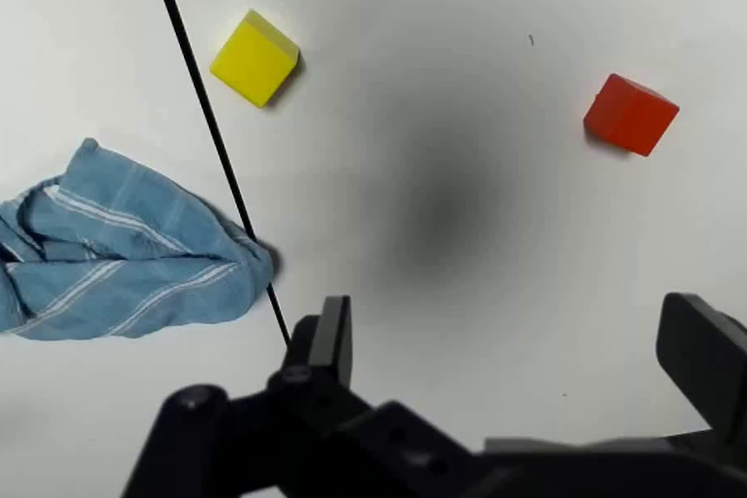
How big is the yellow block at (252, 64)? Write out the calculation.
Real span ~ 5.9 cm
Opposite edges: (234, 89), (278, 30)
Span in pixels = sqrt((278 - 234)**2 + (89 - 30)**2) = 74 px
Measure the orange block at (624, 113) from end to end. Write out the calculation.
Real span ~ 6.6 cm
Opposite edges: (596, 98), (662, 134)
Span in pixels = sqrt((662 - 596)**2 + (134 - 98)**2) = 75 px
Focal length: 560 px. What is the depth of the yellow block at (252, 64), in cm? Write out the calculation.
Depth = focal length * real span / span in pixels = 560 * 5.9 / 74 = 44.6 cm
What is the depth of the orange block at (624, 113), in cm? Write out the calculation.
Depth = focal length * real span / span in pixels = 560 * 6.6 / 75 = 49.3 cm
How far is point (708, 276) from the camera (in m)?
0.656
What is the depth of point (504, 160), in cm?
55.8
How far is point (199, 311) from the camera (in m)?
0.570
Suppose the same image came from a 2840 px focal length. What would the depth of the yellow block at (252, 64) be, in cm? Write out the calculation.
Depth = focal length * real span / span in pixels = 2840 * 5.9 / 74 = 226.4 cm
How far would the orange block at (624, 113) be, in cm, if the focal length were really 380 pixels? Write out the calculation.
Depth = focal length * real span / span in pixels = 380 * 6.6 / 75 = 33.4 cm
